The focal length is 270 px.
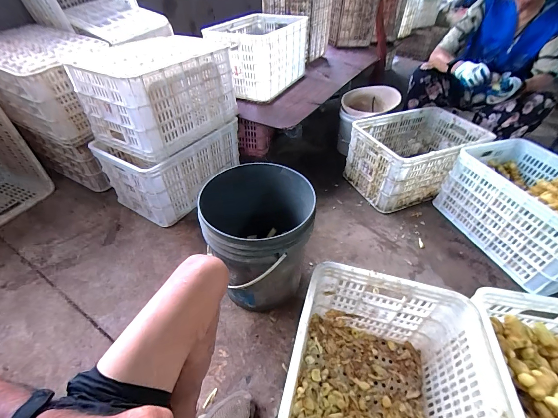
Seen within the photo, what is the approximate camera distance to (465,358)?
560 millimetres

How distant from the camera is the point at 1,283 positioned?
933 mm

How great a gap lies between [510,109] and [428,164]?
1.707ft

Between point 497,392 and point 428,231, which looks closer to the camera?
point 497,392

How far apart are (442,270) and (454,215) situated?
300 mm

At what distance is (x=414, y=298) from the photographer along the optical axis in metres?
0.63

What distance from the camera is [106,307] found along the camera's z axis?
86.2 centimetres

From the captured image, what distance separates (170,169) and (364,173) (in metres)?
0.86

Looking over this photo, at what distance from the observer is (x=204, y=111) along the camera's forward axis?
3.675ft

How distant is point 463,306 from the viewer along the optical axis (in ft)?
1.93

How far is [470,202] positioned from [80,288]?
1503 millimetres

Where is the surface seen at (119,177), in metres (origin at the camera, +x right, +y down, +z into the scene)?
(-0.644, -0.128, 1.075)

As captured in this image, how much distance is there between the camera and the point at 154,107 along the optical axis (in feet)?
2.92

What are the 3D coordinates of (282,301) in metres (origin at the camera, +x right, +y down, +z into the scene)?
(0.010, 0.304, 0.870)

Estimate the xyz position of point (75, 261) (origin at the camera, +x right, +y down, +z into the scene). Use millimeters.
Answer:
(-760, 198, 995)

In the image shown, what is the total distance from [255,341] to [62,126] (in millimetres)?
1083

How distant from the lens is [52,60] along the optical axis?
954mm

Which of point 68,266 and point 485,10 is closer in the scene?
point 68,266

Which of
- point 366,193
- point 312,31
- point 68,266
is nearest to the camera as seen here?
point 68,266

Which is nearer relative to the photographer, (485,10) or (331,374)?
(331,374)

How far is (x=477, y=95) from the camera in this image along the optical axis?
1380mm

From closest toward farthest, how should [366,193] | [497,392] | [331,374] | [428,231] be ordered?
[497,392] → [331,374] → [428,231] → [366,193]

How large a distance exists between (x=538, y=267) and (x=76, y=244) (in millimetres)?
1684
